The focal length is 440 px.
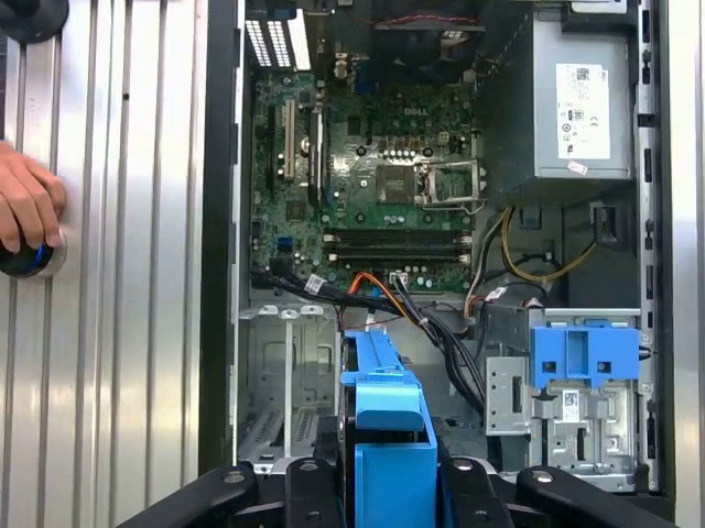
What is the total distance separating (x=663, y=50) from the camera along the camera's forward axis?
33.8 centimetres

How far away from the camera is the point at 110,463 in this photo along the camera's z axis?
1.589ft

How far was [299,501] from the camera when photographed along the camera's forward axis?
9.3 cm

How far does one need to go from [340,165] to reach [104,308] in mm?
313

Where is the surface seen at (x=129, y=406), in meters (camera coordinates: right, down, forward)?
(-0.249, 0.153, 0.488)

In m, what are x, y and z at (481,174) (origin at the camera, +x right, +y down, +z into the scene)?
(0.139, -0.102, 0.463)

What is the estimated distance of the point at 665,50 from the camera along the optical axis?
13.29 inches

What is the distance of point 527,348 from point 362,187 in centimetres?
24.5

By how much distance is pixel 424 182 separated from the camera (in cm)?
48.4

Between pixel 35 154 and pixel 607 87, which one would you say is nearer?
pixel 607 87

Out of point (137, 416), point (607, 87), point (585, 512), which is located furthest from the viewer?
point (137, 416)

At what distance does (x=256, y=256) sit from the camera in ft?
1.568

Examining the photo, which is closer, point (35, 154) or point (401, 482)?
point (401, 482)

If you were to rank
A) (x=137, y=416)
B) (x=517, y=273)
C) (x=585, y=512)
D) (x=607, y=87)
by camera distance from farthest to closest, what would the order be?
(x=137, y=416) → (x=517, y=273) → (x=607, y=87) → (x=585, y=512)

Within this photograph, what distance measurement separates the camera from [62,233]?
1.612ft

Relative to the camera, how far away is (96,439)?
48.6 cm

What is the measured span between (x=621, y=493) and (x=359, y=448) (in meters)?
0.328

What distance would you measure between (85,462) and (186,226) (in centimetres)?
28.8

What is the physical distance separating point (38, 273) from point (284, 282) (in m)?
0.282

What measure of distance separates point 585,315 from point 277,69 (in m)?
0.396

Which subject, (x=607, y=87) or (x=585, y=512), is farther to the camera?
(x=607, y=87)

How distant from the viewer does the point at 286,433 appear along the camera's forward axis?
0.338 meters

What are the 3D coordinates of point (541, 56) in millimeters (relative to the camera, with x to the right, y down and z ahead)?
(155, -174, 351)
